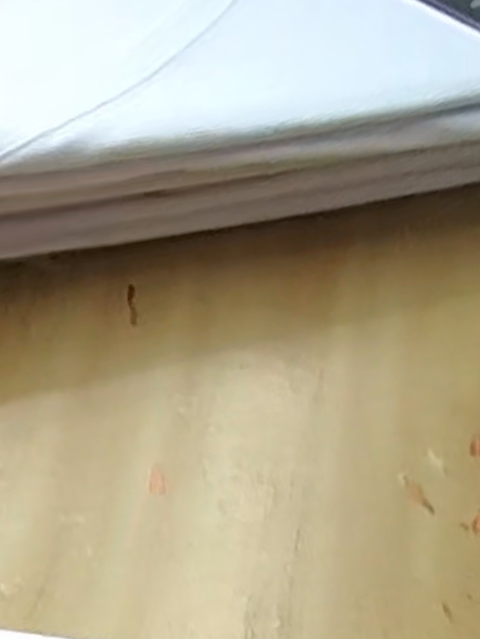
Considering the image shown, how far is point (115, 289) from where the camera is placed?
35.0 centimetres

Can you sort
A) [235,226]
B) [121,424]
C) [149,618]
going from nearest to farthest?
[149,618]
[121,424]
[235,226]

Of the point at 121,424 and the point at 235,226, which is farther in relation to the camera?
the point at 235,226

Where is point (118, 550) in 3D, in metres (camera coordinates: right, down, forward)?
(-0.041, 0.077, 0.291)

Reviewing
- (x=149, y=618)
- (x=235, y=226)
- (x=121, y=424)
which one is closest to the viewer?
(x=149, y=618)

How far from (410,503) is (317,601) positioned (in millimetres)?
48

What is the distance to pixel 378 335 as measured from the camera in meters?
0.344

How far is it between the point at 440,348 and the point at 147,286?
0.378ft

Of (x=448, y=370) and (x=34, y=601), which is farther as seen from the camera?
(x=448, y=370)

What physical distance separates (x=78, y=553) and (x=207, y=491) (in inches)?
1.93

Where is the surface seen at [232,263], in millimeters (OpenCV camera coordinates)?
(-3, -22, 361)

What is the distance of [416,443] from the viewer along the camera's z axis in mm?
319

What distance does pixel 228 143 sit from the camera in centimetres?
30.3

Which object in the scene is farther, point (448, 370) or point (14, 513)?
point (448, 370)

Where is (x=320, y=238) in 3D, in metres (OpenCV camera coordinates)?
(0.032, -0.032, 0.371)

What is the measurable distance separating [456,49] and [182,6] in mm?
98

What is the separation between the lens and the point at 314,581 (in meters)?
0.289

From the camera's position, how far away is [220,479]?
30.7cm

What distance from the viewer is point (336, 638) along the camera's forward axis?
0.916ft

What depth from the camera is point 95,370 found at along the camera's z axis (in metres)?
0.327

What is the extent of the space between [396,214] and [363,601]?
0.164m

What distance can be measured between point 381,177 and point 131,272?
0.107 metres

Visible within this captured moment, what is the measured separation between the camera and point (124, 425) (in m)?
0.316
